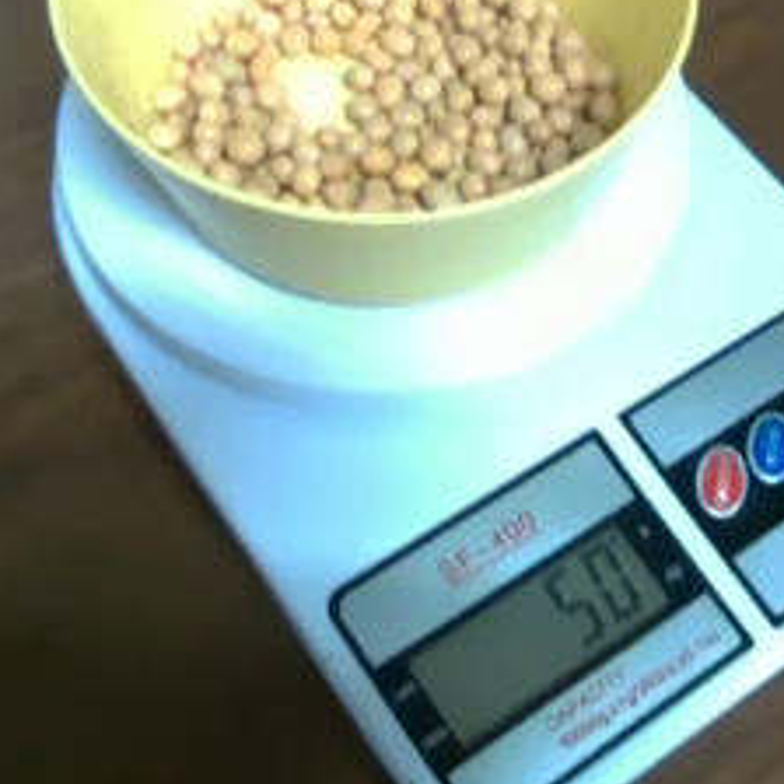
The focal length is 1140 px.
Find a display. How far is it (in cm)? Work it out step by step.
Location: (565, 617)
Edges: (438, 705), (642, 563)
Span in pixels = sqrt((642 - 438)**2 + (705 - 563)**2) = 249 px
True span ~ 5.0 cm
Distance = focal length * true span / span in pixels = 1140 * 5.0 / 249 = 22.9 cm
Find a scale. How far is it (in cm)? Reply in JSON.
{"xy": [579, 477], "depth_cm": 23.6}
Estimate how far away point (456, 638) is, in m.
0.22
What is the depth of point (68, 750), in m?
0.23
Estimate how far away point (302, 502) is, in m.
0.23
